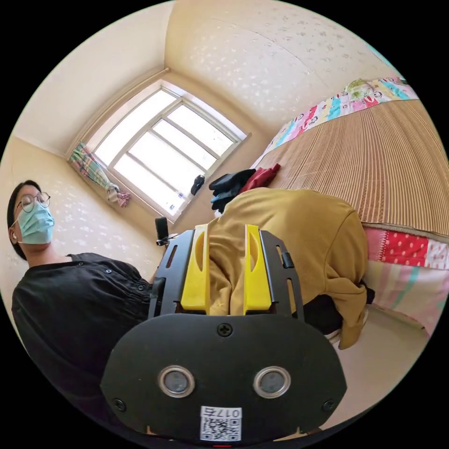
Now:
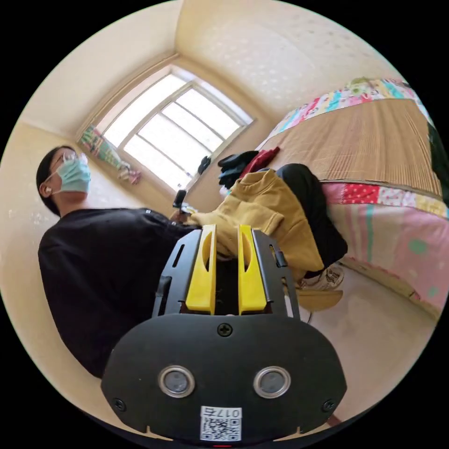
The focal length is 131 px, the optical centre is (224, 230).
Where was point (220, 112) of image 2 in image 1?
[213, 128]
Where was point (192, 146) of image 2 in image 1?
[185, 164]
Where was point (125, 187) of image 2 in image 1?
[114, 210]
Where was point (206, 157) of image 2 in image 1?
[199, 176]
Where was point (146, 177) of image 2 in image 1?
[136, 199]
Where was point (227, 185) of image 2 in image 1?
[220, 210]
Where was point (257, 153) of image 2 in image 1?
[254, 171]
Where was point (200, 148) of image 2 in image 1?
[193, 167]
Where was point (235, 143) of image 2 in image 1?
[229, 161]
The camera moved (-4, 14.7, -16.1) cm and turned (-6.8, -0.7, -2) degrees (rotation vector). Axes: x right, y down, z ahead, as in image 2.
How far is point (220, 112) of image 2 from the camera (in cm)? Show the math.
Same point in image 1: (213, 128)
Lens distortion: too large to triangulate
Depth: about 206.1 cm
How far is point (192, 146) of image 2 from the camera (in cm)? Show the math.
Same point in image 1: (185, 164)
Lens distortion: too large to triangulate
Depth: about 217.1 cm
